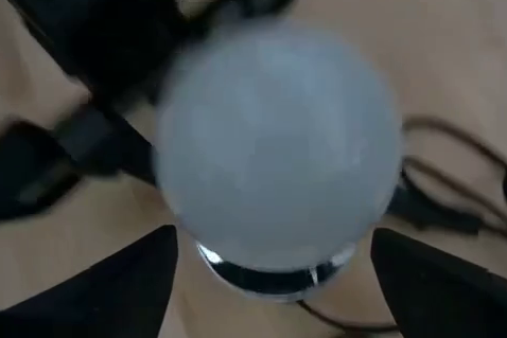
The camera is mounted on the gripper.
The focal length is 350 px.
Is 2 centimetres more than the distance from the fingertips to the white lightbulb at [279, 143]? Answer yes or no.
No
